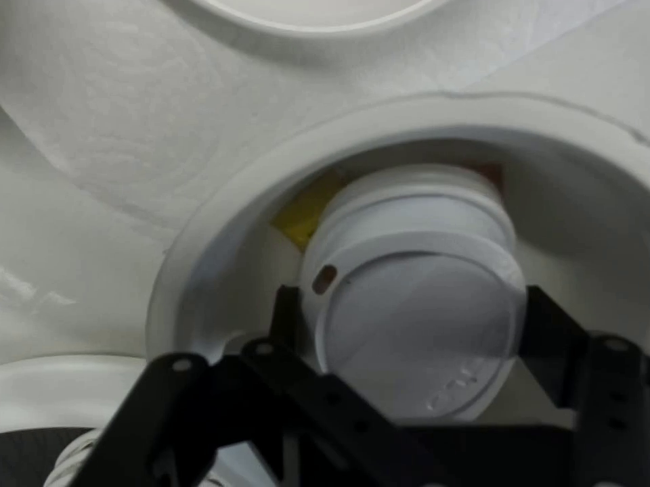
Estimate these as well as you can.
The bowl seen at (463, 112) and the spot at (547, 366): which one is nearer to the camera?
Closer: the bowl seen at (463, 112)
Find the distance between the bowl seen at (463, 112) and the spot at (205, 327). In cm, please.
approx 9.3 cm
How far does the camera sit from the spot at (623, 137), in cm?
Roughly 10.4 cm.
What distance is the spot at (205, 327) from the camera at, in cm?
The spot at (205, 327) sits about 14.7 cm away.
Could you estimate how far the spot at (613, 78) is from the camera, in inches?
It's roughly 5.9 in from the lens.
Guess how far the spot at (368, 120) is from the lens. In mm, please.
It's about 105 mm away.
